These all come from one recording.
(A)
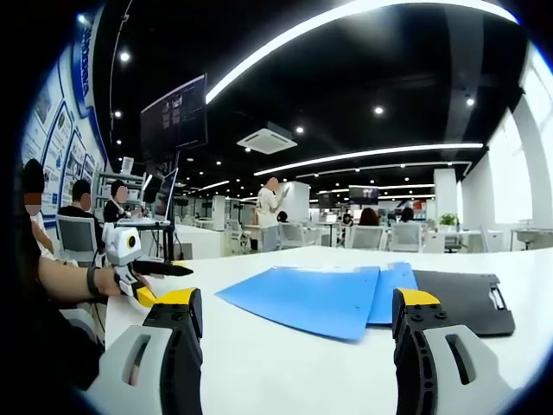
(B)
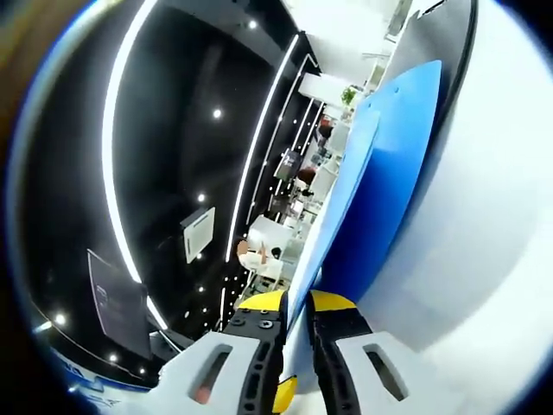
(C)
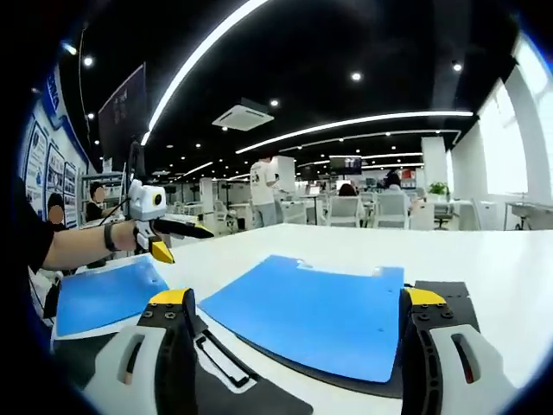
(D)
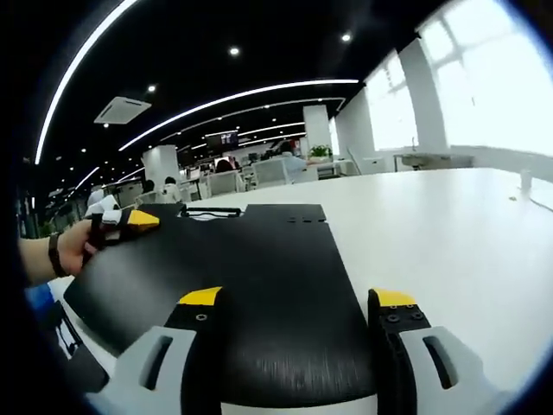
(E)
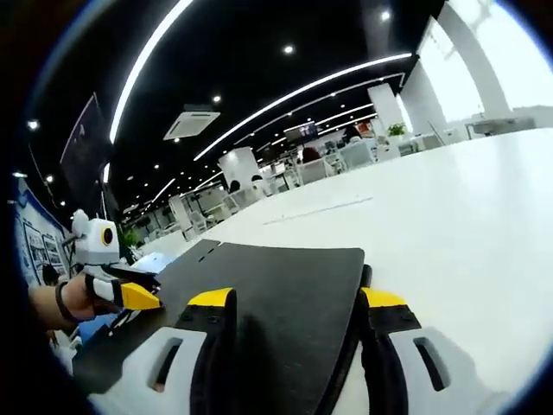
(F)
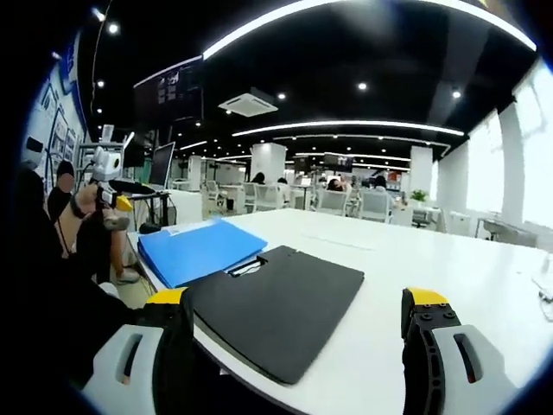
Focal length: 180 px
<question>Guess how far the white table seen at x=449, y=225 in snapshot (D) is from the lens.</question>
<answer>Roughly 0.20 m</answer>
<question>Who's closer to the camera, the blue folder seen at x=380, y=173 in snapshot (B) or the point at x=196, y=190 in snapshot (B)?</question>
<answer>The blue folder seen at x=380, y=173 in snapshot (B)</answer>
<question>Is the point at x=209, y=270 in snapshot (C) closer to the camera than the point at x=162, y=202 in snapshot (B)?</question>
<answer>Yes</answer>
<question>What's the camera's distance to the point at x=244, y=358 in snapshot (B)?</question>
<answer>Roughly 0.05 m</answer>
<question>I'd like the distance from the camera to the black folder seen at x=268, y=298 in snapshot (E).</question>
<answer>Roughly 0.12 m</answer>
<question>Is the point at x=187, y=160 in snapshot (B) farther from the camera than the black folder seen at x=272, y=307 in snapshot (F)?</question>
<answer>Yes</answer>
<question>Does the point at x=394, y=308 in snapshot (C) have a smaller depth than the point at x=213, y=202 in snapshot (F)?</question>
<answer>Yes</answer>
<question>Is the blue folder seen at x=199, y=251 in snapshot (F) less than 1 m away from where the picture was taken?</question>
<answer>Yes</answer>
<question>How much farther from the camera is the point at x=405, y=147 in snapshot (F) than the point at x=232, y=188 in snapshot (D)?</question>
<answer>2.96 m</answer>
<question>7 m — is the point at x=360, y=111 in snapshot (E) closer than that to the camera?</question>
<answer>Yes</answer>
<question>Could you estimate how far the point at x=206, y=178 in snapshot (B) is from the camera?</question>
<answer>Roughly 3.11 m</answer>
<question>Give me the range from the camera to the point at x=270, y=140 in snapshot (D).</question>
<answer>Roughly 5.63 m</answer>
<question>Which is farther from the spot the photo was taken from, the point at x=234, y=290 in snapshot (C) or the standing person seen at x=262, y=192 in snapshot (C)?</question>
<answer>The standing person seen at x=262, y=192 in snapshot (C)</answer>
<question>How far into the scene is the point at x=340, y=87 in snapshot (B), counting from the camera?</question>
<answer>Roughly 4.83 m</answer>
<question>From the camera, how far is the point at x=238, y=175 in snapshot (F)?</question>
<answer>Roughly 5.51 m</answer>
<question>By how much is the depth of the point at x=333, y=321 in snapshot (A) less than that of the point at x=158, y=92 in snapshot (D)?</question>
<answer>1.95 m</answer>
